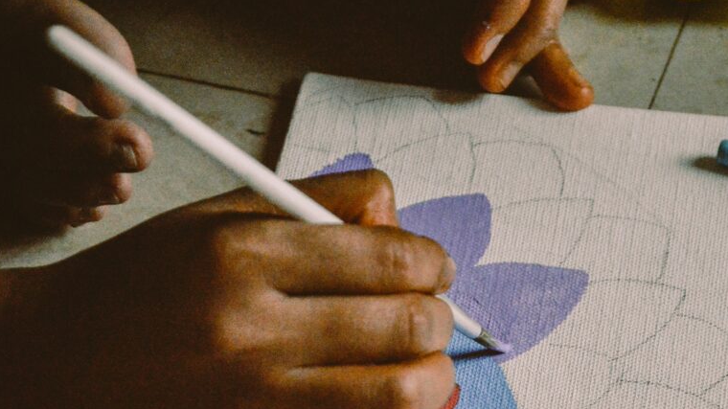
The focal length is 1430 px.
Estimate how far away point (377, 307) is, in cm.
46.7
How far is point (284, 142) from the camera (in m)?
0.612
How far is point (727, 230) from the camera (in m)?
0.564
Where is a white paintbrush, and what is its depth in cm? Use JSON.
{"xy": [218, 147], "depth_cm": 44.3}
